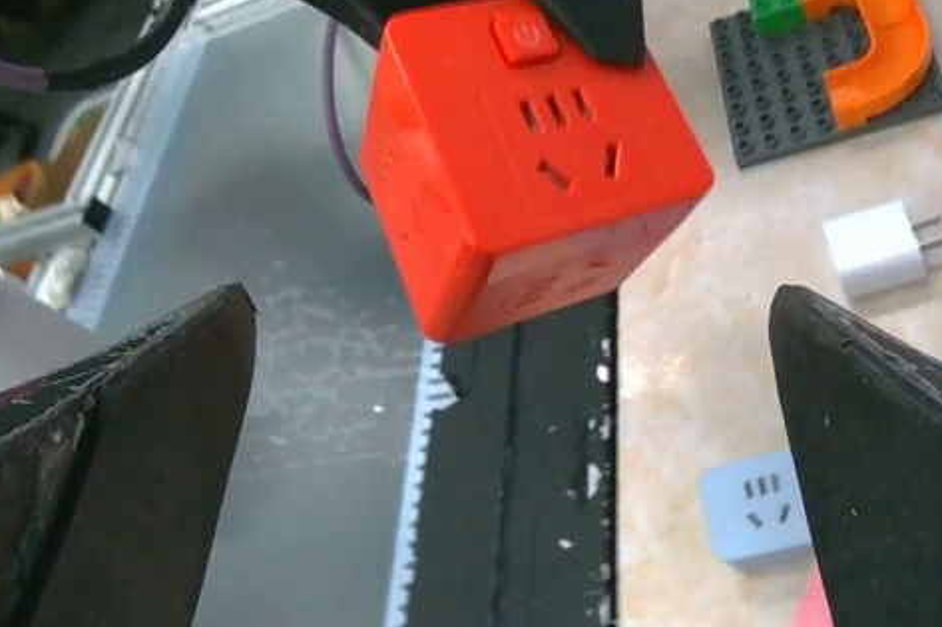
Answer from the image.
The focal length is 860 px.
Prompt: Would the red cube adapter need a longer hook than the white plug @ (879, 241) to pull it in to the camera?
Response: no

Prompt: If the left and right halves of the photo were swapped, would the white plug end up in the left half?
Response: yes

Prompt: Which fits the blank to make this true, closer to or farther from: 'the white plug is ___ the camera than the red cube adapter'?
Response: farther from

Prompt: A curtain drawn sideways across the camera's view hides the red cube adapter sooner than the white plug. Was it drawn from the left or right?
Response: left

